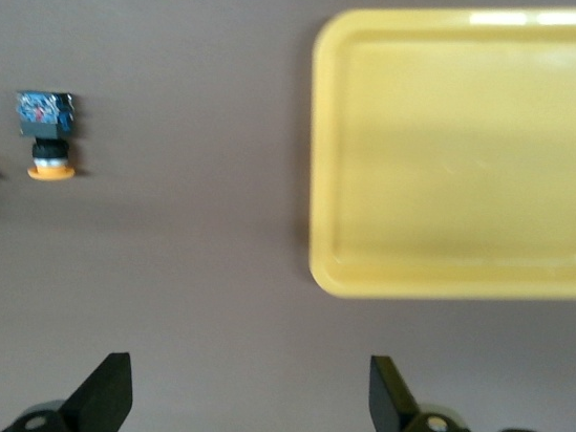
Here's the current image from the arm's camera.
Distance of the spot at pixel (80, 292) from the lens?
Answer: 449 mm.
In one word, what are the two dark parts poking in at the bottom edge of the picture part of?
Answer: gripper
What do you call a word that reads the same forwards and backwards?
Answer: a palindrome
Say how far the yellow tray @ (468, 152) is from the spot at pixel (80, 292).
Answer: 435 mm.
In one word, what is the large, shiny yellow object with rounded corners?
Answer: tray
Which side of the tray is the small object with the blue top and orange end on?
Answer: the left side
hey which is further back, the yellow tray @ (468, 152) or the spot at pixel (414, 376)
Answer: The spot at pixel (414, 376).
